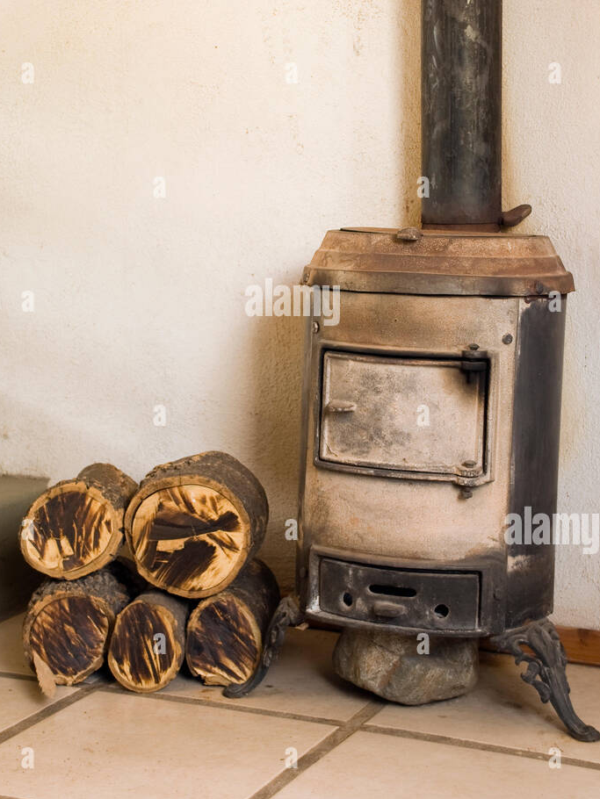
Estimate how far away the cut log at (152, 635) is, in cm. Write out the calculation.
Endpoints: (148, 589), (148, 694)
True size ≈ 23.6 cm
Size in pixels = 694 - 589 = 105 px
Focal length ≈ 1250 px
Distance from the camera = focal length × true size / size in pixels = 1250 × 23.6 / 105 = 281.0 cm
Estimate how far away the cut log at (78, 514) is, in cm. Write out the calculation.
Endpoints: (19, 527), (123, 527)
True size ≈ 23.6 cm
Size in pixels = 123 - 19 = 104 px
Distance from the camera = focal length × true size / size in pixels = 1250 × 23.6 / 104 = 283.7 cm
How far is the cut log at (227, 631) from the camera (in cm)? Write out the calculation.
Endpoints: (255, 559), (215, 686)
True size ≈ 30.0 cm
Size in pixels = √((255 - 215)² + (686 - 559)²) = 133 px
Distance from the camera = focal length × true size / size in pixels = 1250 × 30.0 / 133 = 282.0 cm
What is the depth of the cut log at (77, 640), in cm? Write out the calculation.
Endpoints: (51, 580), (51, 696)
True size ≈ 26.5 cm
Size in pixels = 696 - 580 = 116 px
Distance from the camera = focal length × true size / size in pixels = 1250 × 26.5 / 116 = 285.6 cm
